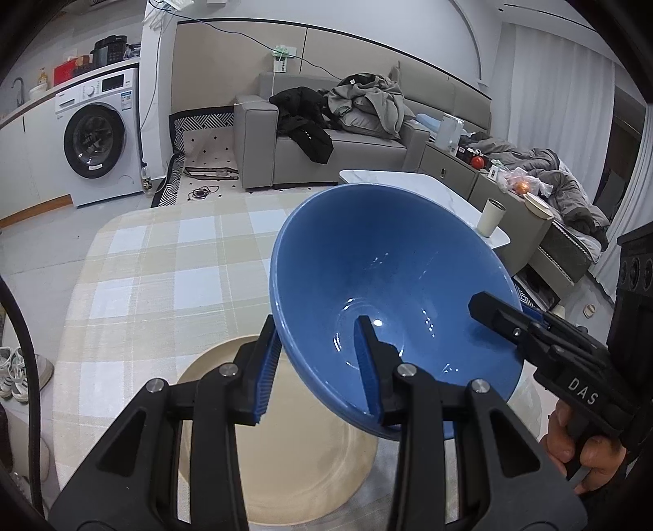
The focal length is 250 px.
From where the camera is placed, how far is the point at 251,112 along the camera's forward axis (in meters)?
1.534

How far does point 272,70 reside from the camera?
195.5 centimetres

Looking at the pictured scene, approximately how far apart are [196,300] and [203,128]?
260.4cm

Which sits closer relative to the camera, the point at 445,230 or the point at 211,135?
the point at 445,230

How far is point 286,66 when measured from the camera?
76.93 inches

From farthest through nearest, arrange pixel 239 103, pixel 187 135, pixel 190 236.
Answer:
pixel 187 135 > pixel 239 103 > pixel 190 236

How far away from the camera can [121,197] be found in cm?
162.4

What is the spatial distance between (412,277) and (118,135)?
211.6 centimetres

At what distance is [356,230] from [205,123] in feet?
9.247

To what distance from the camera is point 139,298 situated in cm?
39.3

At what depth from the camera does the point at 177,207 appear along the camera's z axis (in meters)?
0.641

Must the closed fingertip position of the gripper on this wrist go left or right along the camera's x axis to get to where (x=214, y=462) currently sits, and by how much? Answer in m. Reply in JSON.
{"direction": "left", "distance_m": 0.025}

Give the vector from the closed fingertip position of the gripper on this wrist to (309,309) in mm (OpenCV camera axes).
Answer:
(-4, -4, 25)

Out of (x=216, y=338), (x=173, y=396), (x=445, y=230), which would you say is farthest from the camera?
(x=216, y=338)

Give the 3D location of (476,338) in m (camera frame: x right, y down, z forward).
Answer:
(0.125, 0.061, 0.160)

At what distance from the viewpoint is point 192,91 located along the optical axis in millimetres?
1799

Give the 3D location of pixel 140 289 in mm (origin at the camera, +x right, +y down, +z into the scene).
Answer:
(-350, 61, 409)

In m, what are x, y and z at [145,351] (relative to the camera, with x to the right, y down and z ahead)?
(-0.277, 0.151, 0.318)

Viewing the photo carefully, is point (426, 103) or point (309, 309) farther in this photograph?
point (426, 103)

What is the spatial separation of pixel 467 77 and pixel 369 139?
2.493 m

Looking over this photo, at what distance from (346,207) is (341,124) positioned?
236.0cm

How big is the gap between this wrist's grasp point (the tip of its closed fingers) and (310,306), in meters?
0.028

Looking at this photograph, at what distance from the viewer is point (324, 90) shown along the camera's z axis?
213.5 centimetres

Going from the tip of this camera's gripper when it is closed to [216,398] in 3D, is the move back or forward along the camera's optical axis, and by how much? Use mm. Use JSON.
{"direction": "back", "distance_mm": 67}

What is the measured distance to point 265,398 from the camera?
3.13 inches

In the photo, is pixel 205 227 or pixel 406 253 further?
pixel 205 227

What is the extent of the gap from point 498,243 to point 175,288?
4.692 ft
